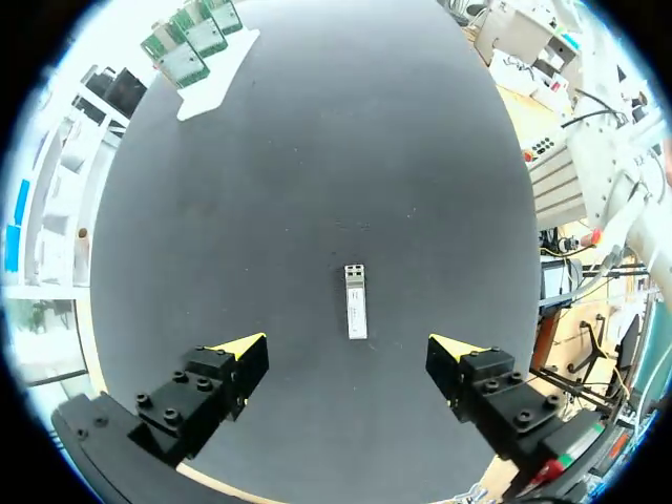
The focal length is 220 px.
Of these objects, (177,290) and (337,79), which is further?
(337,79)

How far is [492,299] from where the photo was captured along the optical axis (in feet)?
0.529

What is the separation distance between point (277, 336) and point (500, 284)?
0.198 metres

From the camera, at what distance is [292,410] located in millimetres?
156

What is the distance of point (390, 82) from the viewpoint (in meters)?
0.192

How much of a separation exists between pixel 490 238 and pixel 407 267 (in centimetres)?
8.5

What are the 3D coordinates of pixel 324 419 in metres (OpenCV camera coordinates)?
(-0.019, 0.141, 0.154)

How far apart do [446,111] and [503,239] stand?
0.149 metres

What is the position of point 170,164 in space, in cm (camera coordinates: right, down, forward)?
(-22.1, -11.6, 19.3)

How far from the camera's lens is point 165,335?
0.551ft

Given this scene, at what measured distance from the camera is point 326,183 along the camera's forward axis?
7.05 inches

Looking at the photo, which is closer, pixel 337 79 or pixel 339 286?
pixel 339 286

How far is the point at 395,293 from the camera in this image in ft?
0.544

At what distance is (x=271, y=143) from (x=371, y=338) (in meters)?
0.199

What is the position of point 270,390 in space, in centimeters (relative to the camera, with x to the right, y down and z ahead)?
(-6.6, 11.6, 15.9)

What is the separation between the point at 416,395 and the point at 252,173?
0.246 meters

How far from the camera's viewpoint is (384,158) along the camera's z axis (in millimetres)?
180

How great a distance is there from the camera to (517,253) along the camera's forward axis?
0.165 m

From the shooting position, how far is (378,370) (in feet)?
0.520

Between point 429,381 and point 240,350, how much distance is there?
15.2 cm

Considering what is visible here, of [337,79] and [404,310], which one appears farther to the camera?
[337,79]
